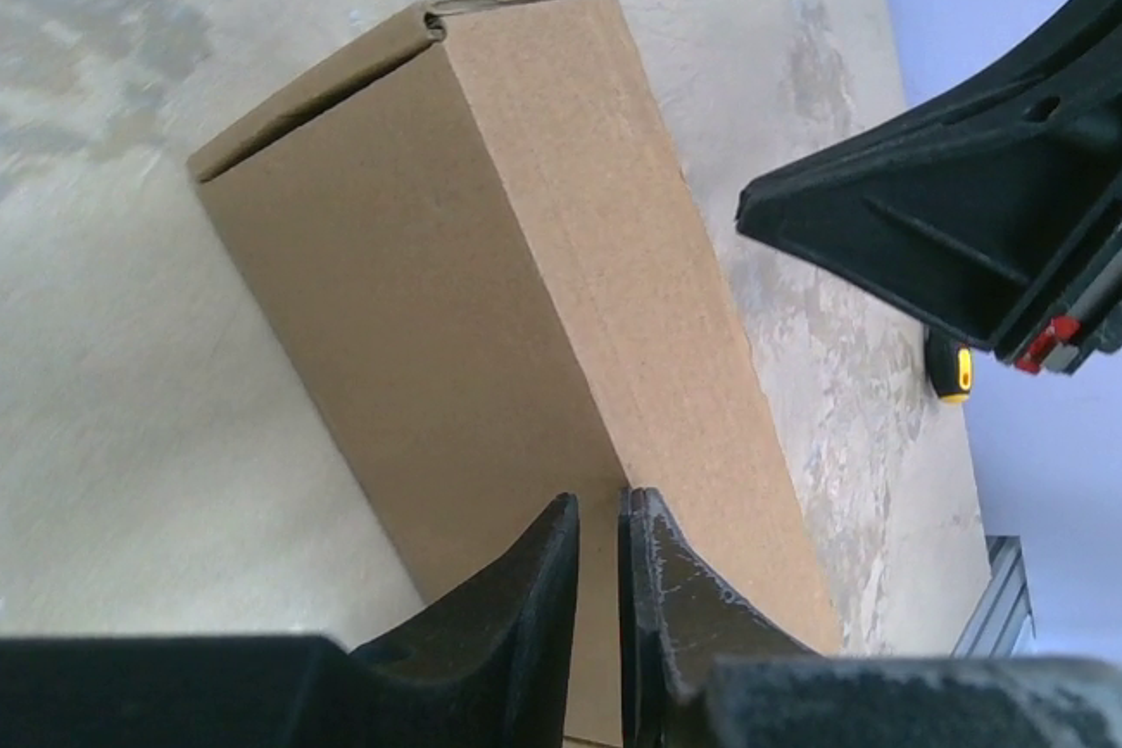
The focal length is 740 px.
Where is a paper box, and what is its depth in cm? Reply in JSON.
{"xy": [492, 303], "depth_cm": 14.5}
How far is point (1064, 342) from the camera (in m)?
0.198
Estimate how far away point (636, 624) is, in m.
0.083
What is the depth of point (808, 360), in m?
0.406
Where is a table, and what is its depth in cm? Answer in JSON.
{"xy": [61, 441], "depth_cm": 15.4}
